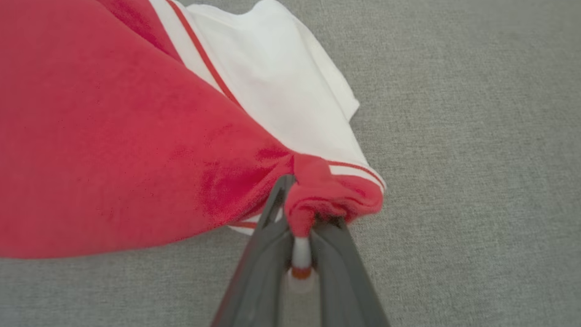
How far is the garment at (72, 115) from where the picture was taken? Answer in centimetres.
14.4
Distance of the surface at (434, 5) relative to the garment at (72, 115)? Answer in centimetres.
24.7
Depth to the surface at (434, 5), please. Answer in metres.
0.224
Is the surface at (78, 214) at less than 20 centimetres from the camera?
Yes
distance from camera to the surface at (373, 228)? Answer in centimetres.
14.7
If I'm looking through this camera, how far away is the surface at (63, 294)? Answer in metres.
0.142
